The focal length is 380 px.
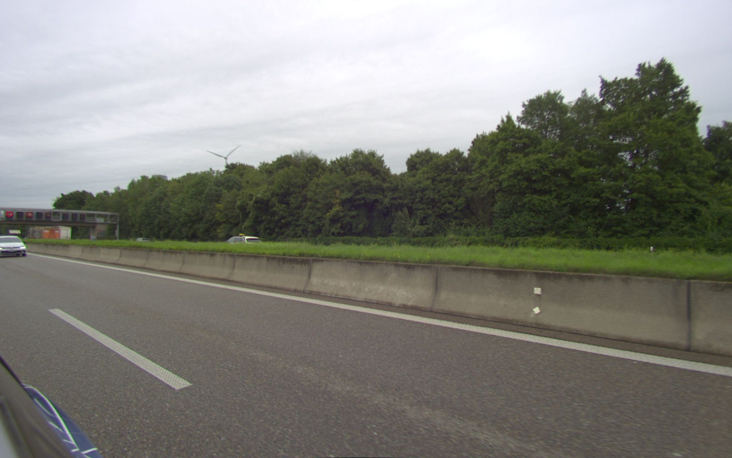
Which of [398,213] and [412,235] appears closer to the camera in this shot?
[412,235]

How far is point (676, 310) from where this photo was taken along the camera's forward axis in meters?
4.70

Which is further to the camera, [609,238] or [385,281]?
[609,238]

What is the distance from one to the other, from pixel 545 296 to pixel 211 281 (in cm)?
968

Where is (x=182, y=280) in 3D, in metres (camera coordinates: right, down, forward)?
(-5.66, 1.63, 12.09)

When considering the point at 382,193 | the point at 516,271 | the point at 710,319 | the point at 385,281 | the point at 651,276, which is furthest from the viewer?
the point at 382,193

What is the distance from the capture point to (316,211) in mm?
54351

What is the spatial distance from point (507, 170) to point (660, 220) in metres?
13.4

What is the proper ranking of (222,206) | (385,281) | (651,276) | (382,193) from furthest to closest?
(222,206), (382,193), (385,281), (651,276)

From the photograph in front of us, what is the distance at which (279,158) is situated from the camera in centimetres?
7630

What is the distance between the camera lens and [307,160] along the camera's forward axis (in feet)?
247

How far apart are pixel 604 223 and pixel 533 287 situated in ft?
103

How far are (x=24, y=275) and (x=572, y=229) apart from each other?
118 feet

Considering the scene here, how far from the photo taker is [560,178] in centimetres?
3368

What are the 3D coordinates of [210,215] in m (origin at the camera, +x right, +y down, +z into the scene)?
(-29.45, -2.24, 74.70)

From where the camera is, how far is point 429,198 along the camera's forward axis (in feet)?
145

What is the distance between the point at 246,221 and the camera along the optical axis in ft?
217

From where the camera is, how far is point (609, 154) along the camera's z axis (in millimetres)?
33062

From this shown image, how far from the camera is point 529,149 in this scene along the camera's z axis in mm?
35902

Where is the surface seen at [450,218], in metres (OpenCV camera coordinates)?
(10.00, -1.01, 42.28)

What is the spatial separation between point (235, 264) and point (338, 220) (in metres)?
40.8

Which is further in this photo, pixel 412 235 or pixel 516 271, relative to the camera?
pixel 412 235

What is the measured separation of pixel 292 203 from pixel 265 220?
7020 mm
